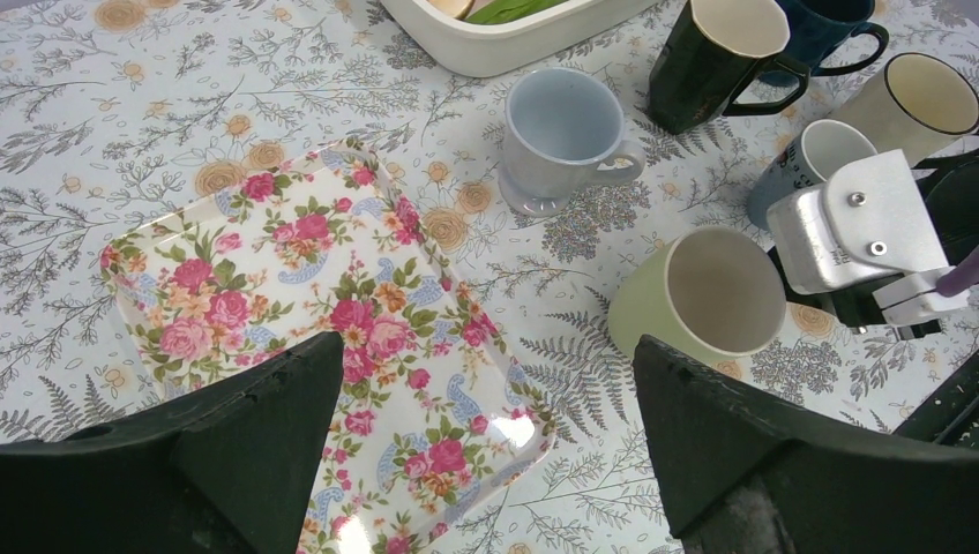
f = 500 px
Input: How far ahead along the tool axis is the rose-printed rectangular tray at (289, 313) from the TCP?
Output: About 13.4 centimetres.
Input: Before grasping the rose-printed rectangular tray at (289, 313), should you move the gripper right?
Output: No.
